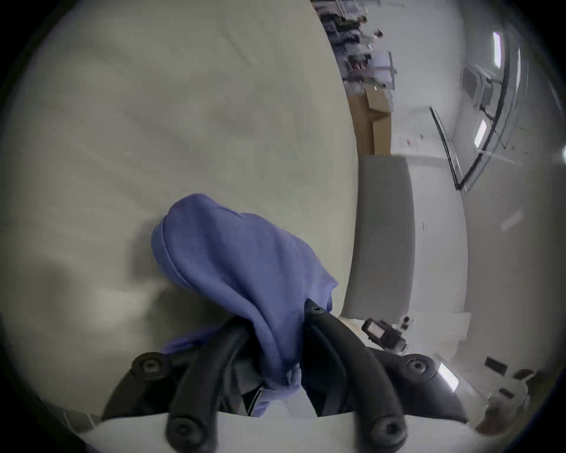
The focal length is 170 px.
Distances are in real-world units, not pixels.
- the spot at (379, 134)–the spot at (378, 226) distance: 2.16m
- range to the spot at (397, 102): 4.66m
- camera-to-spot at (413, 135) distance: 5.74m
